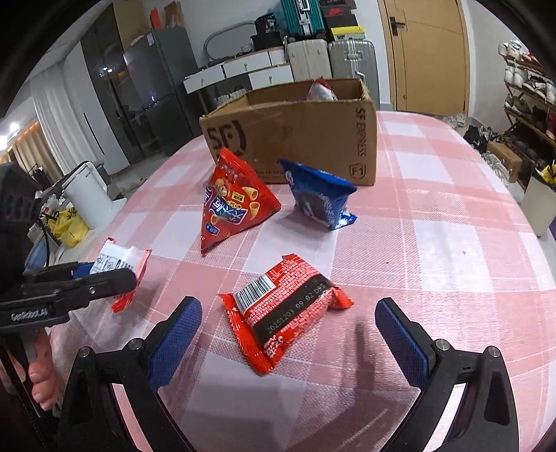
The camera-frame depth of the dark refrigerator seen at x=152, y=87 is 156.7 cm.
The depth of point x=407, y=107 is 184.7 cm.
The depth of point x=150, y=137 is 216.5 cm.
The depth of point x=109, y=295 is 11.1 cm.
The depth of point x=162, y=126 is 198.0 cm.
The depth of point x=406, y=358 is 6.9 cm.
